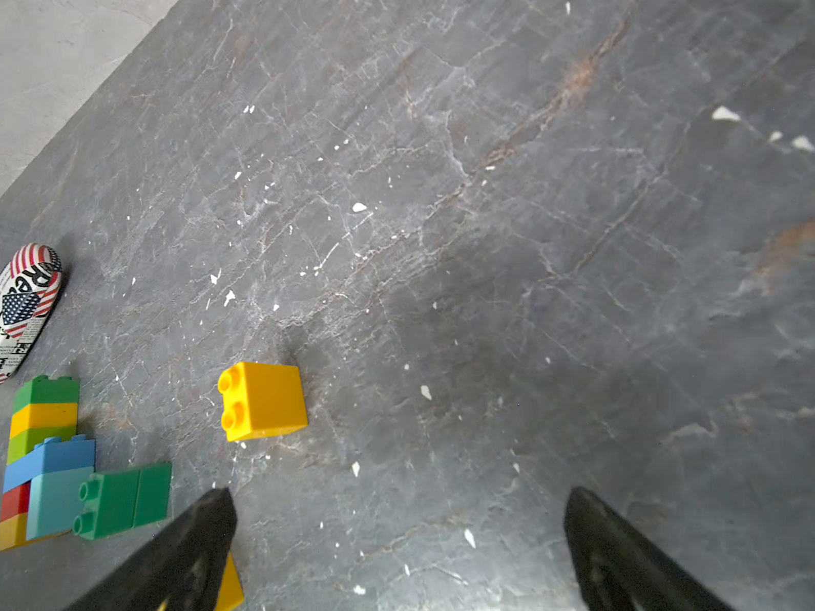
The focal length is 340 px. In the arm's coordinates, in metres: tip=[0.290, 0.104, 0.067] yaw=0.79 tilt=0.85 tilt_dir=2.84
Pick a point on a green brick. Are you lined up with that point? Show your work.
Green brick: pixel (41, 391)
Going straight down, the gripper lands at: (470, 471)
Error right in the image ~ -0.354 m
Error up in the image ~ 0.032 m
Image right, in the arm's axes = (cos(yaw), sin(yaw)) = (cos(0.79), sin(0.79)) = (0.704, 0.710)
Image up, in the arm's axes = (-sin(yaw), cos(yaw)) = (-0.710, 0.704)
Move = error right * image right + error up * image up = -0.354 * (0.704, 0.710) + 0.032 * (-0.710, 0.704) = (-0.272, -0.229) m
Target = tip + move = (0.290, 0.104) + (-0.272, -0.229) = (0.018, -0.125) m
Distance to move = sqrt((-0.272)**2 + (-0.229)**2) = 0.356 m
Lined up (within 0.02 m)? 0.356 >= 0.02, so no
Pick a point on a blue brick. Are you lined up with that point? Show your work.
Blue brick: pixel (55, 455)
Going straight down, the gripper lands at: (470, 471)
Error right in the image ~ -0.309 m
Error up in the image ~ -0.012 m (measured in the arm's xy plane; from this camera angle, the point appears above the landing spot)
Image right, in the arm's axes = (cos(yaw), sin(yaw)) = (cos(0.79), sin(0.79)) = (0.704, 0.710)
Image up, in the arm's axes = (-sin(yaw), cos(yaw)) = (-0.710, 0.704)
Move = error right * image right + error up * image up = -0.309 * (0.704, 0.710) + (-0.012) * (-0.710, 0.704) = (-0.209, -0.228) m
Target = tip + move = (0.290, 0.104) + (-0.209, -0.228) = (0.081, -0.124) m
Distance to move = sqrt((-0.209)**2 + (-0.228)**2) = 0.309 m
Lined up (within 0.02 m)? 0.309 >= 0.02, so no
